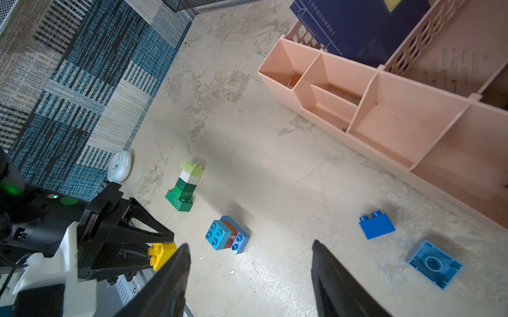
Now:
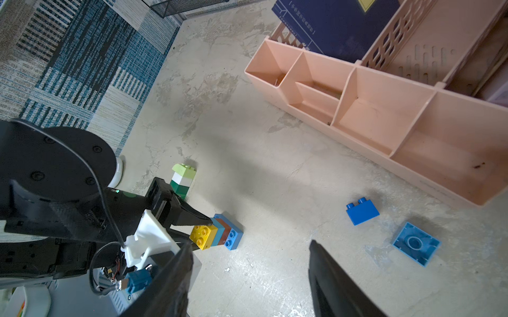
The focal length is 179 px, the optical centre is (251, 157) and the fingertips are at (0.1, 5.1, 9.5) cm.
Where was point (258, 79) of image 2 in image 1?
[271, 80]
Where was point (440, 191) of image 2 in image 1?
[464, 210]
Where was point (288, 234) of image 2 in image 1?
[295, 241]
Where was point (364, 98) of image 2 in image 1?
[384, 105]
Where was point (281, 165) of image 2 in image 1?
[291, 169]
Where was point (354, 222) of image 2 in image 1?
[367, 236]
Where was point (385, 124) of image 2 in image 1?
[407, 134]
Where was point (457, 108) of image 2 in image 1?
[492, 123]
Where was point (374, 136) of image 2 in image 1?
[393, 146]
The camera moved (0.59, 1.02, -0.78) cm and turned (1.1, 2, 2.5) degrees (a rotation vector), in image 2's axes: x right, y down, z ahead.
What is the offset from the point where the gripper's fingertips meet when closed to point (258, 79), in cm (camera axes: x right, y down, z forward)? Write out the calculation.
Match in image 1: (271, 80)
Lens distortion: small
Corrected for the turn = (271, 80) rotated by (-1.1, -2, -2.5) degrees = (261, 84)
Shift in y = 84 - 79 = 5 px, too small to triangulate
Depth ≈ 28.9 cm
Right of the camera ≈ 1.2 cm
Down from the camera ≈ -11.8 cm
From the fingertips = (right, down, depth) - fingertips = (1.2, -11.8, 28.9) - (0.1, 5.1, 9.5) = (1.1, -16.9, 19.4) cm
Would closing now pinch that exact spot? no
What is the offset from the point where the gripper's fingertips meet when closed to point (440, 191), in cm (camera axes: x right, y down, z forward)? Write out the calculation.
Match in image 1: (464, 210)
Lens distortion: small
Corrected for the turn = (464, 210) rotated by (-1.1, -2, -2.5) degrees = (453, 203)
Shift in x = 453 - 440 = 13 px
Pixels from centre = 453 - 251 = 202 px
Depth = (focal length · move right - pixels from centre · move ahead) / shift = (179 · 0.59 - 202 · (-0.78)) / 13 = (105.61 - (-157.56)) / 13 = 263.17 / 13 = 20.2 cm
Right of the camera ≈ 21.5 cm
Down from the camera ≈ 3.6 cm
From the fingertips = (right, down, depth) - fingertips = (21.5, 3.6, 20.2) - (0.1, 5.1, 9.5) = (21.4, -1.5, 10.7) cm
Would closing now pinch that exact spot? no
